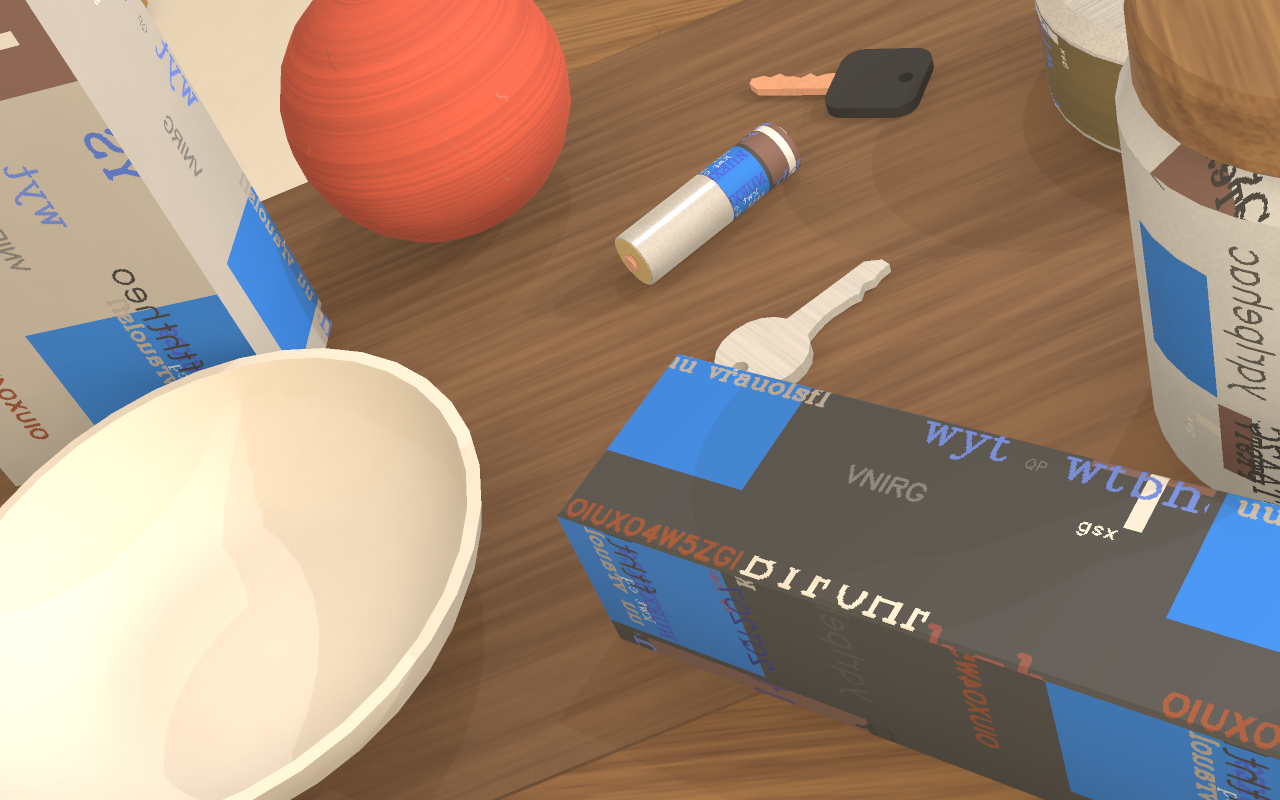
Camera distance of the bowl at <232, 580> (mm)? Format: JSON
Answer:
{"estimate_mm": 375}
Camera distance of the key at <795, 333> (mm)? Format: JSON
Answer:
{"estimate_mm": 375}
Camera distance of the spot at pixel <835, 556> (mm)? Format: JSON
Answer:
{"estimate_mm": 280}
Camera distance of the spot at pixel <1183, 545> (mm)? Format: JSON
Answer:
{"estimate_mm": 261}
